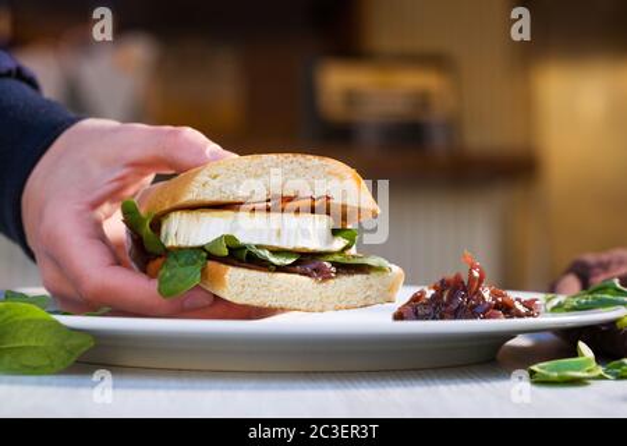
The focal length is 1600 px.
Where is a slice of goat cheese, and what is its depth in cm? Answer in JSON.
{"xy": [251, 230], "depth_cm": 70.5}
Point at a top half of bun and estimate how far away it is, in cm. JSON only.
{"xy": [265, 184], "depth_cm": 69.9}
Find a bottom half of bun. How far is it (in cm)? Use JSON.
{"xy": [301, 287], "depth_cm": 70.1}
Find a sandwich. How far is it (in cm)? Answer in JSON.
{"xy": [262, 234], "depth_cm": 70.6}
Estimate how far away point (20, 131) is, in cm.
83.5
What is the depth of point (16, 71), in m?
0.881
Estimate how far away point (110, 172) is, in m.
0.773
